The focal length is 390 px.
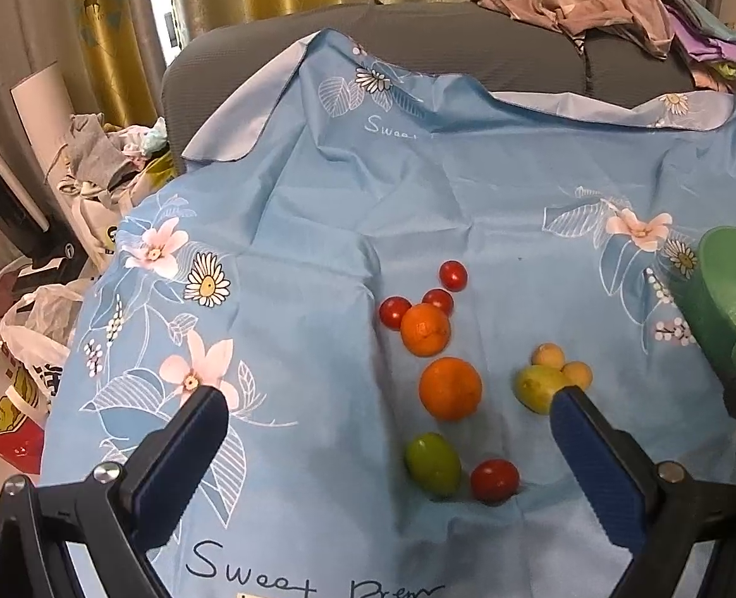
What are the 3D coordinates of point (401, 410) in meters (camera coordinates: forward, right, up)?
(0.283, 0.024, -0.084)

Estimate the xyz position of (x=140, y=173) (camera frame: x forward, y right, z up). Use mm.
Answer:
(585, -415, 218)

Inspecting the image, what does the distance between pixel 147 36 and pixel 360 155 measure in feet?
2.43

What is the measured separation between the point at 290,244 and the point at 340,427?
204 millimetres

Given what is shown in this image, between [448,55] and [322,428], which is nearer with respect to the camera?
[322,428]

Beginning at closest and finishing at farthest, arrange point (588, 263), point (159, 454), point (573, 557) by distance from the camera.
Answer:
point (159, 454)
point (573, 557)
point (588, 263)

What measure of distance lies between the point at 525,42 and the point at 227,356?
0.66 metres

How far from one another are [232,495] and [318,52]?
58.1 centimetres

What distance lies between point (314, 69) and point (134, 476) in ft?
1.95

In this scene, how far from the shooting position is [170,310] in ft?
1.15

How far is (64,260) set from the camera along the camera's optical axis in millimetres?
1016

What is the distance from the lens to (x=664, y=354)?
261mm

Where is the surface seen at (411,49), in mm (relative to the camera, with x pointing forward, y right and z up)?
(518, 63, 392)

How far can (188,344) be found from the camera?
0.33 metres

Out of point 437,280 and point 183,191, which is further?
point 183,191

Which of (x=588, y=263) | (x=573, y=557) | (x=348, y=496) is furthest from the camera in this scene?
(x=588, y=263)

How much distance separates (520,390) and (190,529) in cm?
26.4

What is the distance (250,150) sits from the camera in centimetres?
57.4

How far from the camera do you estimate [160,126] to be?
595 millimetres

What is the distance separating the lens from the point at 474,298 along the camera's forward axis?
1.148 feet

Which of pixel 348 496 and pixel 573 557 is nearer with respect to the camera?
pixel 573 557

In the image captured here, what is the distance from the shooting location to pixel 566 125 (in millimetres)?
560

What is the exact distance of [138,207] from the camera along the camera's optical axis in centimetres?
48.7
